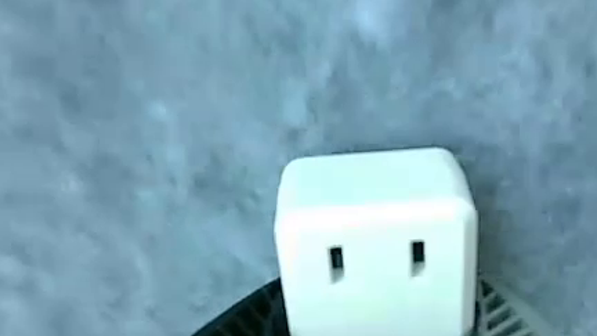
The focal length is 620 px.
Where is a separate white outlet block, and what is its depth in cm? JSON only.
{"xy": [375, 227], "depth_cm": 9.5}
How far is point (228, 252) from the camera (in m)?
0.123
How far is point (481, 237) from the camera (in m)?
0.121
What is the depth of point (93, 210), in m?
0.119
